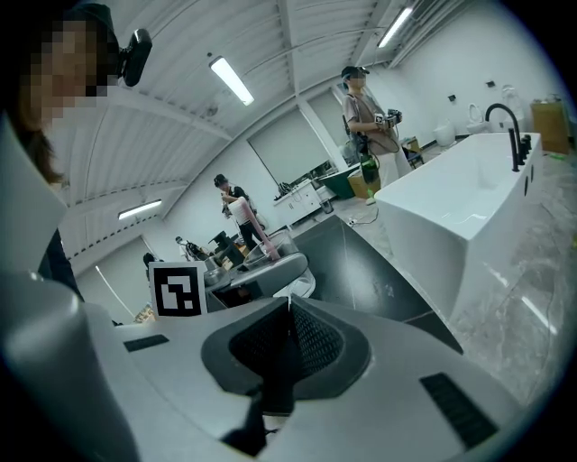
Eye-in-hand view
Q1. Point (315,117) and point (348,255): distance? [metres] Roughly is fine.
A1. 3.80 m

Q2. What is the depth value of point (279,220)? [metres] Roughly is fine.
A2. 3.76 m

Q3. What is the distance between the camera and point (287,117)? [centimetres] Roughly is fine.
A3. 294 cm

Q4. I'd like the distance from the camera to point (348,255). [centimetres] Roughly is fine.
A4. 26 cm

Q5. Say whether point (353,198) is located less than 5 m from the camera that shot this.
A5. yes

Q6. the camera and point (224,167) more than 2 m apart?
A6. yes

